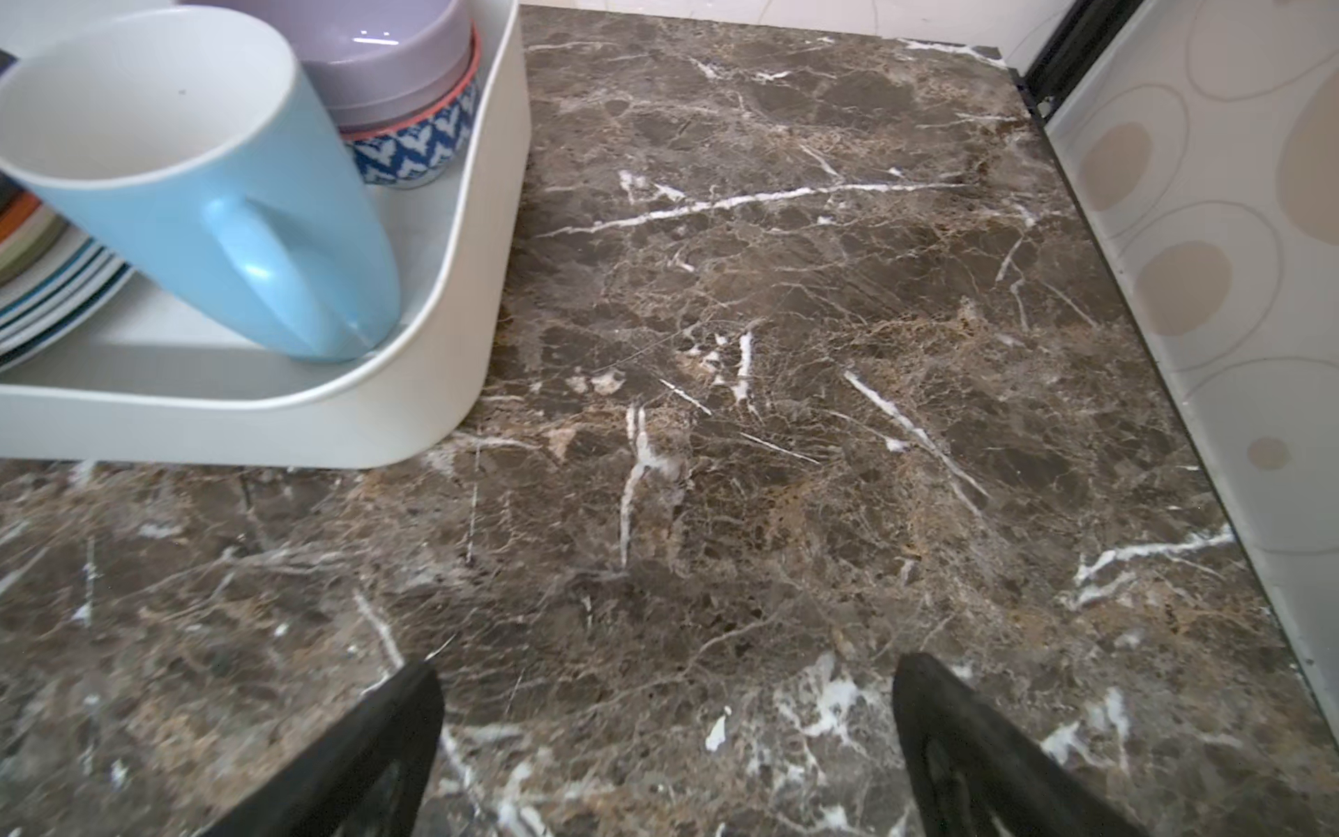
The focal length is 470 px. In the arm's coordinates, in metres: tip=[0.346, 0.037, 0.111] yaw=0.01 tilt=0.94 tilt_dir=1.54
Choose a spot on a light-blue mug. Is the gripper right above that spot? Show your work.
Light-blue mug: at (169, 129)
Where the gripper would land: (650, 678)
Gap right in the image ≈ -0.178 m
Gap up in the image ≈ 0.165 m
Image right, in the arm's axes = (cos(yaw), sin(yaw)) = (cos(0.01), sin(0.01)) = (1.000, 0.010)
Image up, in the arm's axes = (-sin(yaw), cos(yaw)) = (-0.010, 1.000)
Move = gap right × image right + gap up × image up = -0.178 × (1.000, 0.010) + 0.165 × (-0.010, 1.000) = (-0.180, 0.163) m
New position = tip + move = (0.346, 0.037) + (-0.180, 0.163) = (0.166, 0.200) m
Distance to move = √((-0.180)² + 0.163²) = 0.243 m
Lined up (within 0.02 m)? 0.243 ≥ 0.02, so no
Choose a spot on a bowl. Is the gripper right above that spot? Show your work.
Bowl: at (402, 152)
Where the gripper would land: (650, 678)
Gap right in the image ≈ -0.124 m
Gap up in the image ≈ 0.208 m
Image right, in the arm's axes = (cos(yaw), sin(yaw)) = (cos(0.01), sin(0.01)) = (1.000, 0.010)
Image up, in the arm's axes = (-sin(yaw), cos(yaw)) = (-0.010, 1.000)
Move = gap right × image right + gap up × image up = -0.124 × (1.000, 0.010) + 0.208 × (-0.010, 1.000) = (-0.126, 0.207) m
New position = tip + move = (0.346, 0.037) + (-0.126, 0.207) = (0.220, 0.244) m
Distance to move = √((-0.126)² + 0.207²) = 0.242 m
Lined up (within 0.02 m)? 0.242 ≥ 0.02, so no
